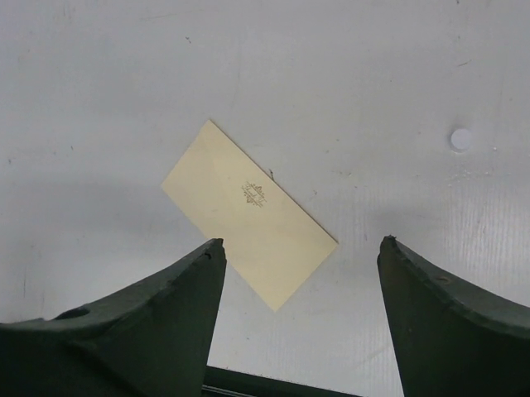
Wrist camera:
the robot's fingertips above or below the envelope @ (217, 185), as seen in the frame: below
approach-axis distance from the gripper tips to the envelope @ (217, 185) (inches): 8.3
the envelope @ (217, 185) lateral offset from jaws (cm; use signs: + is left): 10.5
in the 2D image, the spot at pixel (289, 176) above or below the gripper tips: above
